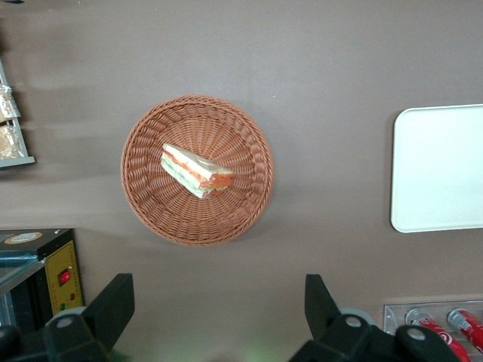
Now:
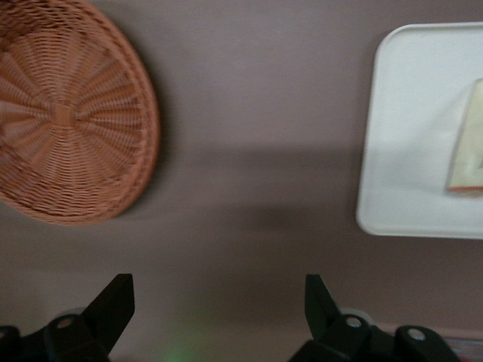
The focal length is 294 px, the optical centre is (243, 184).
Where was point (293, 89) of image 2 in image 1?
[347, 146]
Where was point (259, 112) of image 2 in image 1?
[326, 161]
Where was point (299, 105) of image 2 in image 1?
[351, 156]
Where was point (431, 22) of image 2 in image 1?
[422, 106]
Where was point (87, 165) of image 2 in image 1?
[211, 203]
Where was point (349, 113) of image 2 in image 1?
[381, 158]
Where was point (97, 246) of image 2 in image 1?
[209, 263]
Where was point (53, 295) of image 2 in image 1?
[168, 307]
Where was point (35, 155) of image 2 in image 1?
[172, 199]
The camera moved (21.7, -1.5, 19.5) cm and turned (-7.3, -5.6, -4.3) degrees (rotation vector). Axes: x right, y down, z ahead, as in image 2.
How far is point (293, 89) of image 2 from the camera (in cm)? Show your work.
In image 1: (347, 146)
Lens distortion: small
With the camera's turn undone = (347, 146) rotated by (7.3, 5.6, 4.3) degrees = (388, 114)
Parallax in x = 388 - 293 = 95 px
Pixels from centre = 388 - 243 = 145 px
Depth = (focal length · move right - pixels from centre · move ahead) / parallax = (294 · 21.7 - 145 · 19.5) / 95 = (6379.8 - 2827.5) / 95 = 3552.3 / 95 = 37.4 cm
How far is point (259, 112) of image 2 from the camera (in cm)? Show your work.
In image 1: (326, 161)
Lens distortion: small
With the camera's turn undone = (326, 161) rotated by (7.3, 5.6, 4.3) degrees = (363, 129)
Parallax in x = 363 - 259 = 104 px
Pixels from centre = 363 - 243 = 120 px
Depth = (focal length · move right - pixels from centre · move ahead) / parallax = (294 · 21.7 - 120 · 19.5) / 104 = (6379.8 - 2340) / 104 = 4039.8 / 104 = 38.8 cm
